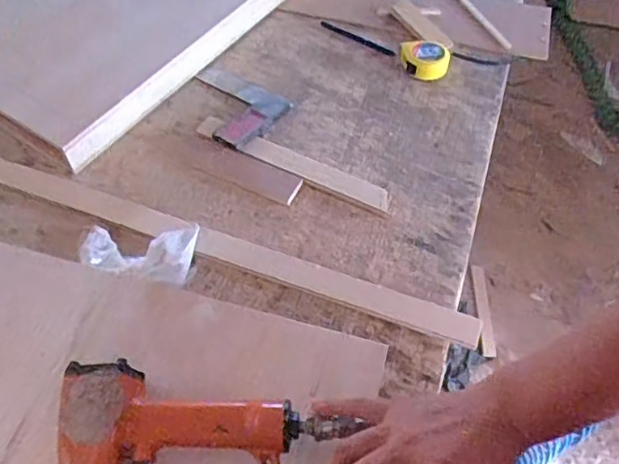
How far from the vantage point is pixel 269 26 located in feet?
3.00

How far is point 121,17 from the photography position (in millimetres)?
1164

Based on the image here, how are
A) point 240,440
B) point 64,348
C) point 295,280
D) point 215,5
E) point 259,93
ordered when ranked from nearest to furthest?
point 240,440 → point 64,348 → point 295,280 → point 259,93 → point 215,5

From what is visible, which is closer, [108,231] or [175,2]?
[108,231]

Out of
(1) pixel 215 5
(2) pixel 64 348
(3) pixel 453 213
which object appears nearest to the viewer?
(2) pixel 64 348

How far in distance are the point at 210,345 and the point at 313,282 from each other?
14.6 cm

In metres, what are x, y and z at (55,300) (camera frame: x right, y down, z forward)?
(-0.261, 0.070, 0.590)

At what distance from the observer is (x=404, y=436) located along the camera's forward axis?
414 millimetres

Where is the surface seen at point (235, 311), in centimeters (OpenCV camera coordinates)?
(-7.6, 8.1, 58.3)

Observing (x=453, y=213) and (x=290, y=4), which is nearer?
(x=453, y=213)

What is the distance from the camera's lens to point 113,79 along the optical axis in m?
1.27

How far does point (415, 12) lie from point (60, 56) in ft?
2.49

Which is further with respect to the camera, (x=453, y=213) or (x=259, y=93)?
(x=259, y=93)

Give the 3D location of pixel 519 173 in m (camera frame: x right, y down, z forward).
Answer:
(0.669, -0.186, 1.825)

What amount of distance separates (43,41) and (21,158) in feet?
1.90

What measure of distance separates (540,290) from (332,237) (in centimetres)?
108.4

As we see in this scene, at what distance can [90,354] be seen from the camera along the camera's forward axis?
560 millimetres

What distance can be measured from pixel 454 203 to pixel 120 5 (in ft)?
2.68

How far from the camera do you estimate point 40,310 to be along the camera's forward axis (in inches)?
22.95

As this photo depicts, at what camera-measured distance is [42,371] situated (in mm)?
551

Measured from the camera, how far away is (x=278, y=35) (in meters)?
0.90

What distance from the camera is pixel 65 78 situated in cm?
125.2

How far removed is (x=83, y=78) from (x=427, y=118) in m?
0.82
